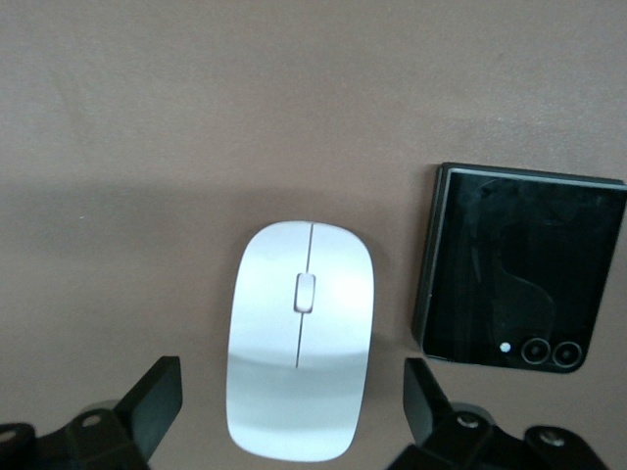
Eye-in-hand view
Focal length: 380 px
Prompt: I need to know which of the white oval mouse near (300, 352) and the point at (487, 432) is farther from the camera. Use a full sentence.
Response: Between the white oval mouse near (300, 352) and the point at (487, 432), the greater distance from the camera belongs to the white oval mouse near (300, 352).

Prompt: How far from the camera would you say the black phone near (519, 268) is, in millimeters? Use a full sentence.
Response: The distance from the camera to the black phone near (519, 268) is 147 mm.

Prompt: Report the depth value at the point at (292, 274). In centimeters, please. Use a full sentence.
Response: The estimated depth of the point at (292, 274) from the camera is 14.5 cm.

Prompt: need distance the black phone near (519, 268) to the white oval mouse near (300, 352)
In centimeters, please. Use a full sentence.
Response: The white oval mouse near (300, 352) lies at a distance from the black phone near (519, 268) of about 9.2 cm.

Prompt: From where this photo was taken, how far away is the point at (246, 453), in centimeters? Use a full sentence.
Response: The camera is separated from the point at (246, 453) by 18.3 cm.

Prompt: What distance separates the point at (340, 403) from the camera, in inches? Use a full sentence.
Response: Seen from the camera, the point at (340, 403) lies at a depth of 5.9 in.

